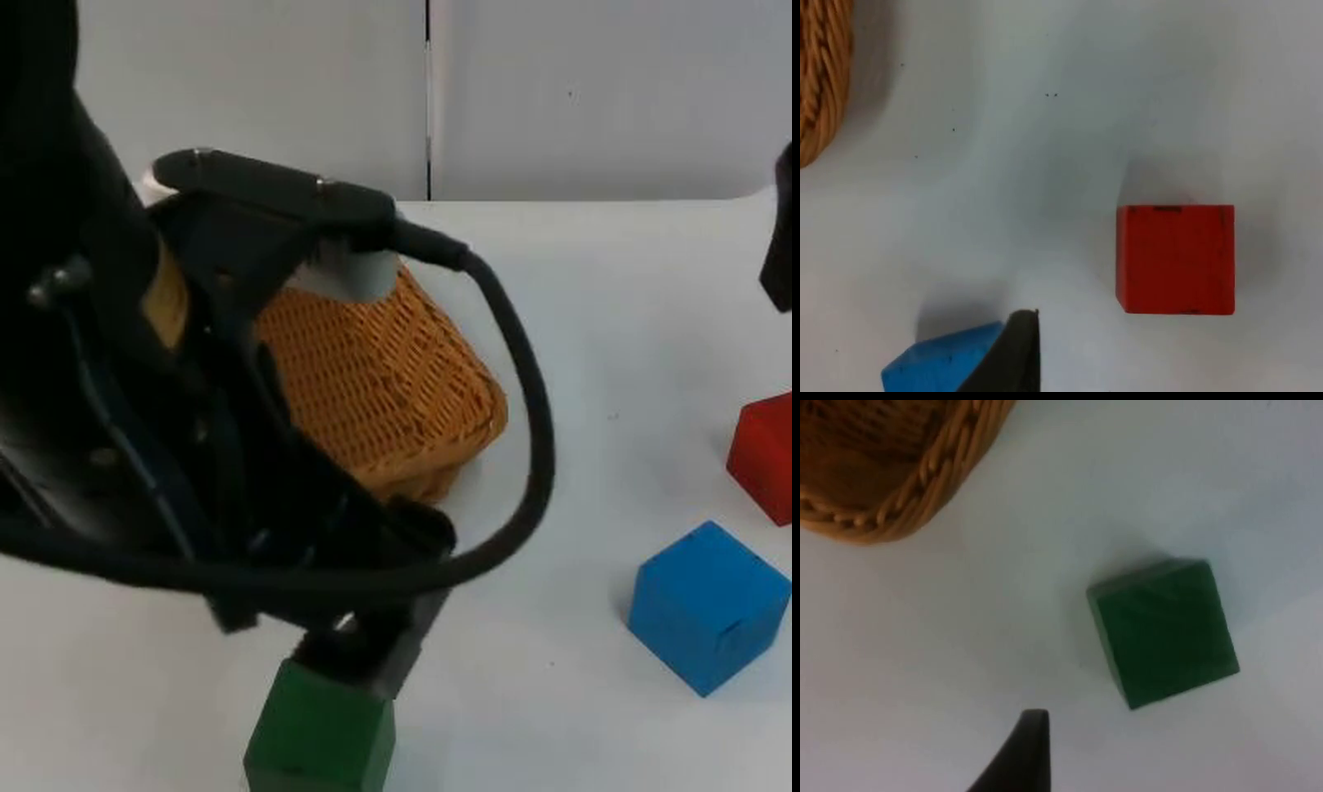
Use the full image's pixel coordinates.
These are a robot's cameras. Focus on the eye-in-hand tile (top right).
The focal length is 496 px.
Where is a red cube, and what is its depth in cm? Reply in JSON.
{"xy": [1176, 260], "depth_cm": 22.4}
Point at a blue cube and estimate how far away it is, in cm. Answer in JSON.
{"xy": [942, 368], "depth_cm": 22.5}
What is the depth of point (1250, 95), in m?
0.275
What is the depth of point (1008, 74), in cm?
27.9
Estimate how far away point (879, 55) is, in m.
0.281
